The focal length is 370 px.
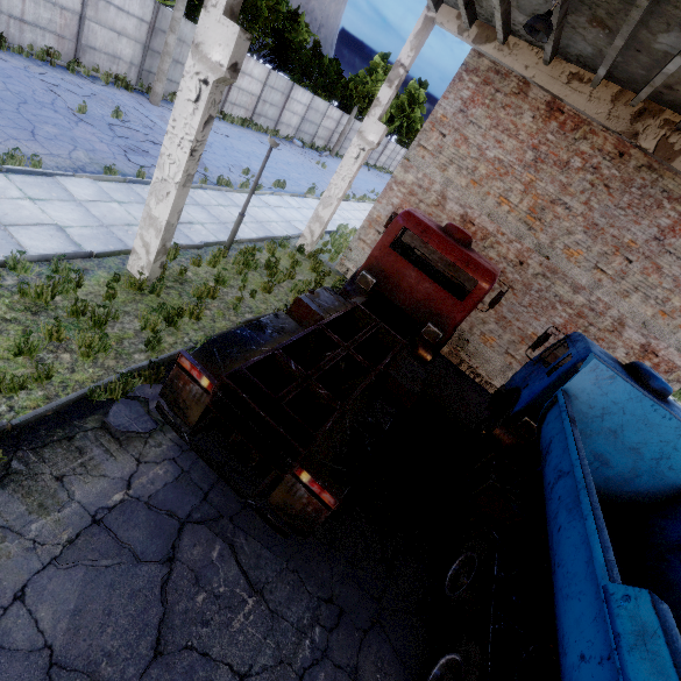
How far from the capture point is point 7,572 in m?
3.51

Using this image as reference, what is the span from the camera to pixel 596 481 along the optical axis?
24.0 ft

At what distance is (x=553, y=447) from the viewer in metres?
6.25

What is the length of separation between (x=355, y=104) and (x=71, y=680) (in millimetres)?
46850

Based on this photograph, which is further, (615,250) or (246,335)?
(615,250)

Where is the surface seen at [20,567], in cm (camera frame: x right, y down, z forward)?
(-315, 223, 358)

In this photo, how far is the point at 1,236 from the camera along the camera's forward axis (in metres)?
6.50

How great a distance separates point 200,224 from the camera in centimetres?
1100

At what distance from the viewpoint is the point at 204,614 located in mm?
4117

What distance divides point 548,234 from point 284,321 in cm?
887

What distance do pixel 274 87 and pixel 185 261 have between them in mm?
22836

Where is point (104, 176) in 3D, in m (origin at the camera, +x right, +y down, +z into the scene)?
(-6.36, -4.42, 9.74)

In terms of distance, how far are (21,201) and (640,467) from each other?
13174 millimetres

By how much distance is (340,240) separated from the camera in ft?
55.0

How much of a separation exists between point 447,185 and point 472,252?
3.96m

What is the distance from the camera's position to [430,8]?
10.1 meters

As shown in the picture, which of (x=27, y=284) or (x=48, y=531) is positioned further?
(x=27, y=284)

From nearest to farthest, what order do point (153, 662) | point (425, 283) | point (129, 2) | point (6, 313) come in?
point (153, 662) → point (6, 313) → point (425, 283) → point (129, 2)

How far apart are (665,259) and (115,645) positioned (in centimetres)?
1375

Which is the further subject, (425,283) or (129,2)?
(129,2)

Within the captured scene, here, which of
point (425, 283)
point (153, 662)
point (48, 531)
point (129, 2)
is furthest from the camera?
point (129, 2)

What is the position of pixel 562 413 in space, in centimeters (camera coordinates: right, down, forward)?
(377, 124, 649)

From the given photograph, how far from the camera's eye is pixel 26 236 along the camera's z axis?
22.2 ft
